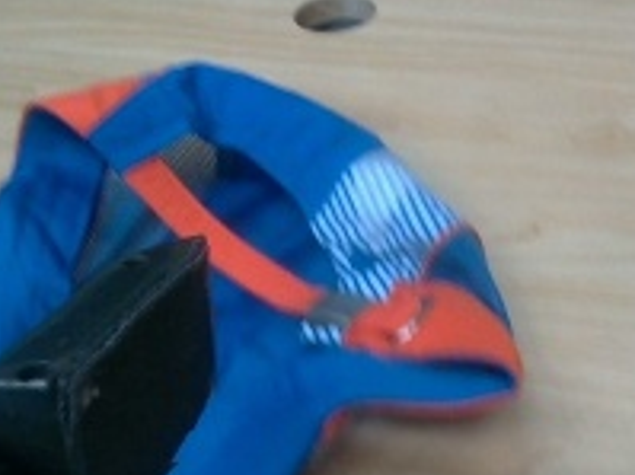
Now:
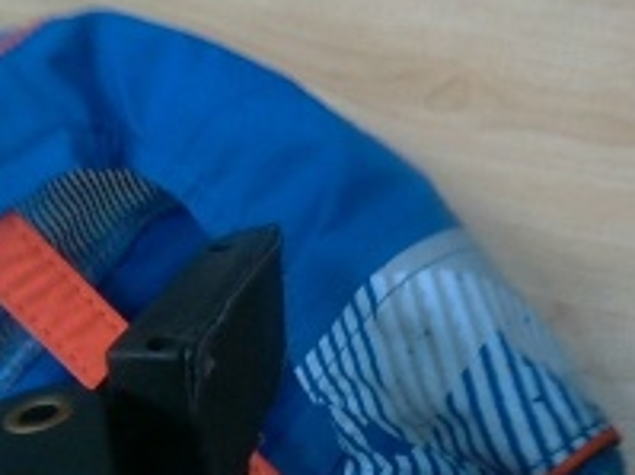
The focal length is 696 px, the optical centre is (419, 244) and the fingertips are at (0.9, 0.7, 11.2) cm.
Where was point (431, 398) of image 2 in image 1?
[383, 217]
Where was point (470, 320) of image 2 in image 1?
[400, 180]
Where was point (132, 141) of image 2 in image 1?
[216, 125]
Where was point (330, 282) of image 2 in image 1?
[327, 175]
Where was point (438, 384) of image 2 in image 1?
[387, 209]
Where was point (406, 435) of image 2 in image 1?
[370, 244]
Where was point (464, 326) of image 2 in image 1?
[397, 183]
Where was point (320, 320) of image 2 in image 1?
[322, 195]
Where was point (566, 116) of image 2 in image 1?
[457, 131]
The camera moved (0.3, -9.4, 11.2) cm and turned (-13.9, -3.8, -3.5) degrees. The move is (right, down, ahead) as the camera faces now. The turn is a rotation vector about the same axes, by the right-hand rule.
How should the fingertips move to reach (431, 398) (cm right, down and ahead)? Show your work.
In image 1: (383, 217)
Lens distortion: small
Without the rotation = (383, 217) rotated by (13.9, 3.8, 3.5) degrees = (436, 42)
Parallax in y = 42 − 398 = -356 px
Pixels from centre = 42 − 244 = -202 px
Depth = (focal length × move down − pixels from centre × move ahead) / parallax = (696 × (-9.4) − (-202) × 11.2) / (-356) = (-6542.4 − (-2262.4)) / (-356) = -4280 / (-356) = 12.0 cm
Right of the camera = (x − centre x) × depth / focal length = (431 − 419) × 12.0 / 696 = 0.2 cm
Down from the camera = (y − centre y) × depth / focal length = (398 − 244) × 12.0 / 696 = 2.7 cm
From the fingertips = (right, down, depth) − fingertips = (0.2, 2.7, 12.0) − (0.9, 0.7, 11.2) = (-0.7, 2.0, 0.8) cm
Would closing now pinch that exact spot? no
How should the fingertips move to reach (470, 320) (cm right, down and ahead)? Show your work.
In image 1: (400, 180)
Lens distortion: small
Without the rotation = (400, 180) rotated by (13.9, 3.8, 3.5) degrees = (456, 3)
Parallax in y = 3 − 320 = -317 px
Pixels from centre = 3 − 244 = -241 px
Depth = (focal length × move down − pixels from centre × move ahead) / parallax = (696 × (-9.4) − (-241) × 11.2) / (-317) = (-6542.4 − (-2699.2)) / (-317) = -3843.2 / (-317) = 12.1 cm
Right of the camera = (x − centre x) × depth / focal length = (470 − 419) × 12.1 / 696 = 0.9 cm
Down from the camera = (y − centre y) × depth / focal length = (320 − 244) × 12.1 / 696 = 1.3 cm
From the fingertips = (right, down, depth) − fingertips = (0.9, 1.3, 12.1) − (0.9, 0.7, 11.2) = (0.0, 0.6, 0.9) cm
Would closing now pinch that exact spot? maybe
